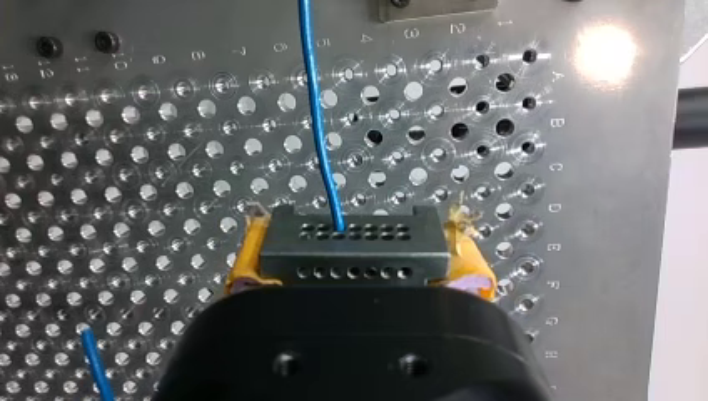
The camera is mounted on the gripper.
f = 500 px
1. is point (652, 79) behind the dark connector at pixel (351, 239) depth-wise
yes
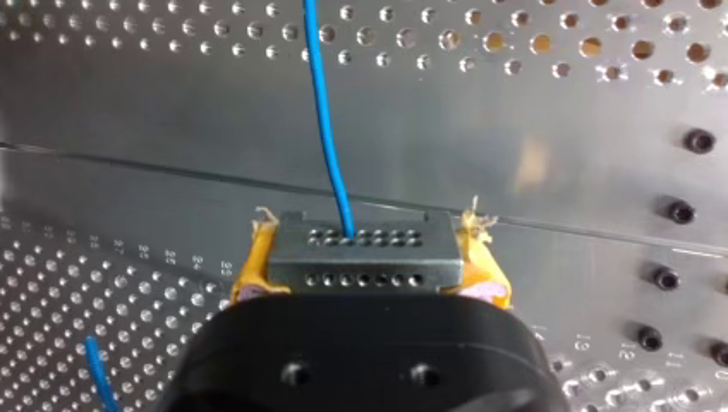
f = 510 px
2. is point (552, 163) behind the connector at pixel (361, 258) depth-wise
yes
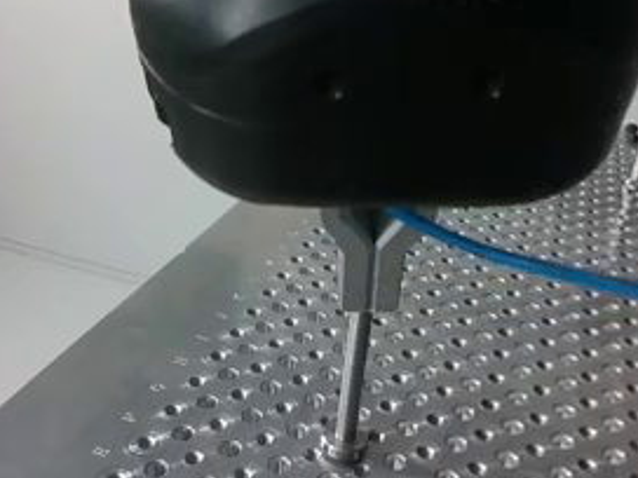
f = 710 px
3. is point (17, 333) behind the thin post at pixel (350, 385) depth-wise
yes
